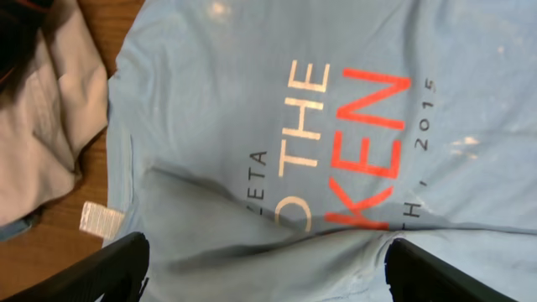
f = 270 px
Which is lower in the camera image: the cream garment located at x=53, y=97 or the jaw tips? The jaw tips are lower in the camera image.
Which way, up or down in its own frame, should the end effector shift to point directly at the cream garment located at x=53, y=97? It's up in the gripper's frame.
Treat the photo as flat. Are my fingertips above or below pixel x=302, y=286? The fingertips appear above pixel x=302, y=286 in the photo.
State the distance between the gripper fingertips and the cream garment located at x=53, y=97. I'd put it at 203mm.
